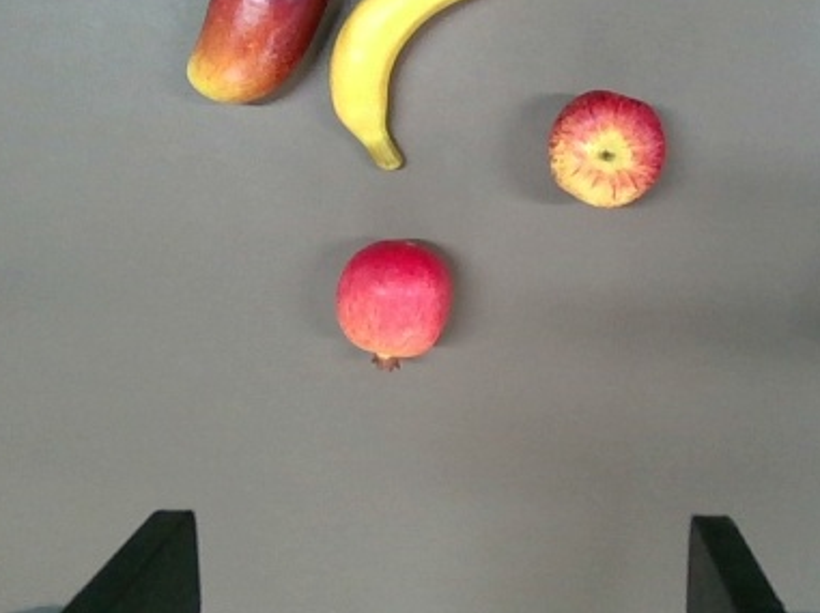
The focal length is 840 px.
Q1. To tap the apple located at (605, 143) on the edge nearest to the gripper, which edge should the gripper aim for, left or right as seen by the camera?
A1. left

Q2. Should a rope on the apple be pulled rightwards to centre it in the frame?
A2. no

